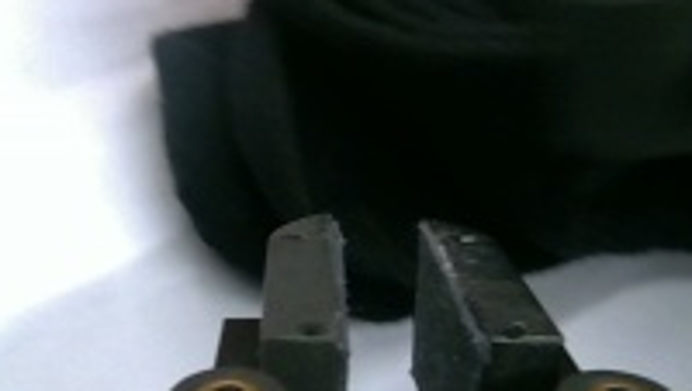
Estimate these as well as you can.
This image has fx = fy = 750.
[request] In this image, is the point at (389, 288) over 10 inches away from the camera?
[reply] no
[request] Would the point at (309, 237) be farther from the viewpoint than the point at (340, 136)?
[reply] no
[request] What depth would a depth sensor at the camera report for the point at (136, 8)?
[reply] approximately 6.6 inches
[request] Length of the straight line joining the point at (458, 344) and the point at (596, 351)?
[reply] approximately 3.7 inches
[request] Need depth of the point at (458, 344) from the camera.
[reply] approximately 3.1 inches
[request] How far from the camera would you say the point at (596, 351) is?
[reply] approximately 6.3 inches
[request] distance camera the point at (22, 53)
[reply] approximately 5.9 inches
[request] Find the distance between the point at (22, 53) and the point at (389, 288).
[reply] approximately 3.4 inches
